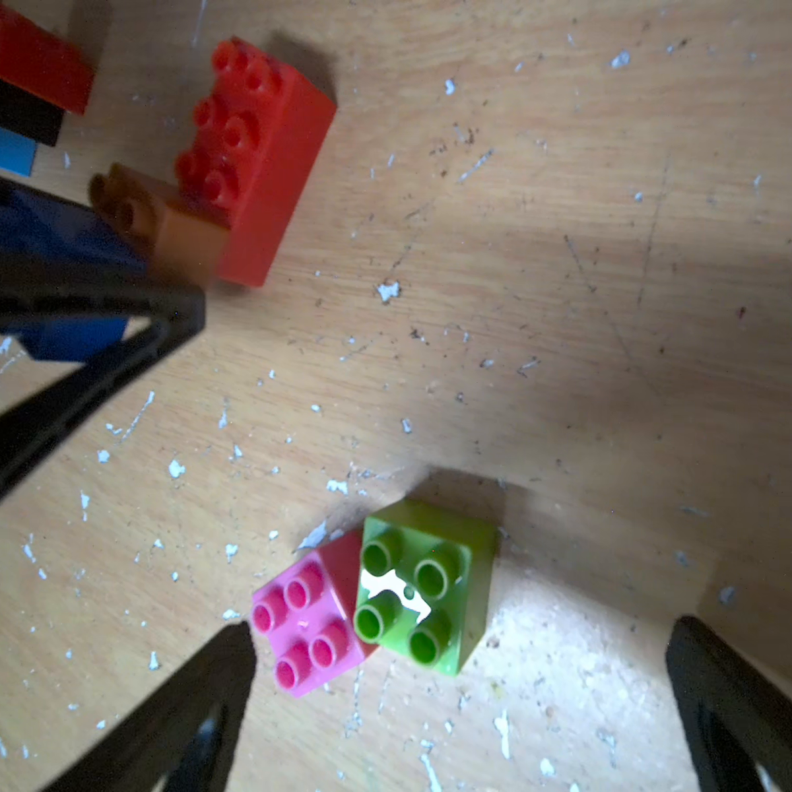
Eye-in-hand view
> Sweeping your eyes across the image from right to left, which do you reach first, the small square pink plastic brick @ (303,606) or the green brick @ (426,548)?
the green brick
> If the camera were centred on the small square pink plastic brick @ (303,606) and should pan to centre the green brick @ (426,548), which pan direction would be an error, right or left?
left
